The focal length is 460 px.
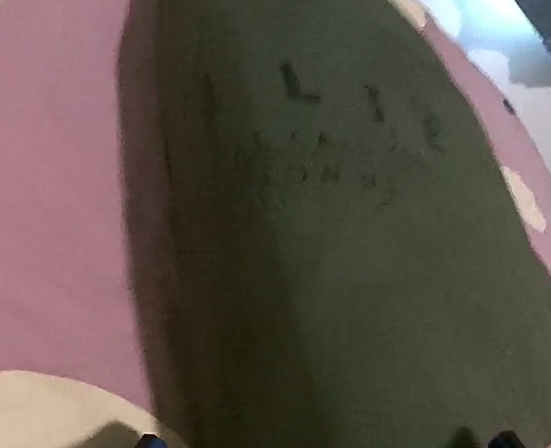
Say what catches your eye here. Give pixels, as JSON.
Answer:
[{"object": "olive shirt", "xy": [326, 235]}]

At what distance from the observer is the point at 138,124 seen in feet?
0.587

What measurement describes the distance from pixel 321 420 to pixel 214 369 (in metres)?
0.033

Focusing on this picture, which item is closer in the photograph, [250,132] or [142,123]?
[250,132]

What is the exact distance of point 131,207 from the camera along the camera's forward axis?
0.510 feet

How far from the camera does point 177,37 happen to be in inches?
6.82

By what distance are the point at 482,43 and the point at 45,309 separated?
1.079 m

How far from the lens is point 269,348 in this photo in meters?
0.109

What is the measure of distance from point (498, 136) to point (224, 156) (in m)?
0.538

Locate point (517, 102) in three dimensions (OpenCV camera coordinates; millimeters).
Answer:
(647, -366, 1117)

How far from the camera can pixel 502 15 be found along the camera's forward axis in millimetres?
868

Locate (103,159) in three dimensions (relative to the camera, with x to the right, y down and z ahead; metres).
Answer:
(-0.063, -0.025, 0.160)

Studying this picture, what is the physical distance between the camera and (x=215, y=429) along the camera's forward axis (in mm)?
112

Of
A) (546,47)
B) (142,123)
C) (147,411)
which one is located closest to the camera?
(147,411)

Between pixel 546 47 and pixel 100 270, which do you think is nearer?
pixel 100 270

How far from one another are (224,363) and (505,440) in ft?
0.250

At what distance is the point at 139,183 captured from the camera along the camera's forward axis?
0.163m

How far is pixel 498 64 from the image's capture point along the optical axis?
995 millimetres
